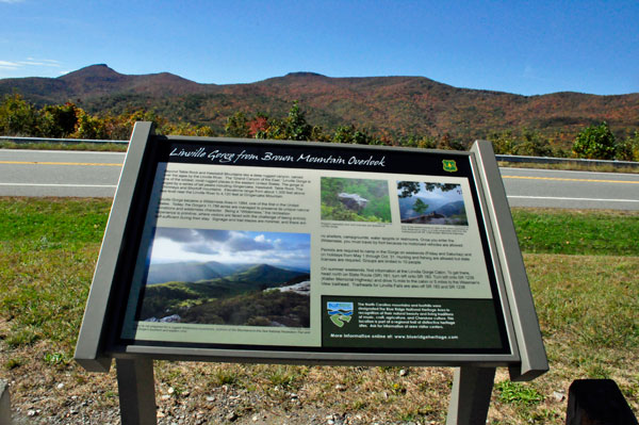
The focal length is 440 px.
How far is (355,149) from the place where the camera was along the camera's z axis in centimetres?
218

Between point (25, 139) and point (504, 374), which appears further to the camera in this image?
point (25, 139)

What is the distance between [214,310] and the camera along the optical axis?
179cm

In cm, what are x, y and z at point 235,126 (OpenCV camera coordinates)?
(-468, -483, 2489)

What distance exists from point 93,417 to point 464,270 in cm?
229

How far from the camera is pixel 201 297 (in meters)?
1.80

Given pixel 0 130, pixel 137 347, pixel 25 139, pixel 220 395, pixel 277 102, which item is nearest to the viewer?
pixel 137 347

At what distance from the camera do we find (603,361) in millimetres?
3297

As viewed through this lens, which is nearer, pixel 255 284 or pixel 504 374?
pixel 255 284

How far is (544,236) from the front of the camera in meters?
7.21

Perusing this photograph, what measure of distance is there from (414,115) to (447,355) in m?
78.3

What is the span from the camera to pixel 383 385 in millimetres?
3053

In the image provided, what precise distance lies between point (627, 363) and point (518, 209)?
657cm

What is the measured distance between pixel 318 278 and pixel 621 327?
10.8 feet

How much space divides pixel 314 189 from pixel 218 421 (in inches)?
62.0

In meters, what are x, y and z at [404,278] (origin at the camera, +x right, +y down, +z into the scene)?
(0.36, 0.28, 1.88)

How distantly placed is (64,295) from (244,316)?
9.48ft

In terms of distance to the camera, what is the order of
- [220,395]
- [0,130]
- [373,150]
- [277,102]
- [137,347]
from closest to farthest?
[137,347] < [373,150] < [220,395] < [0,130] < [277,102]

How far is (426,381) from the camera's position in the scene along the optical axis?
10.3ft

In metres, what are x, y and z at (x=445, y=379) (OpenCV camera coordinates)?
(0.90, 1.19, 3.17)

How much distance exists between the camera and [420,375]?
3.21 m

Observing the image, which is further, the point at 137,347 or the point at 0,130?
the point at 0,130

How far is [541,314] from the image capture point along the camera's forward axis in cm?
399
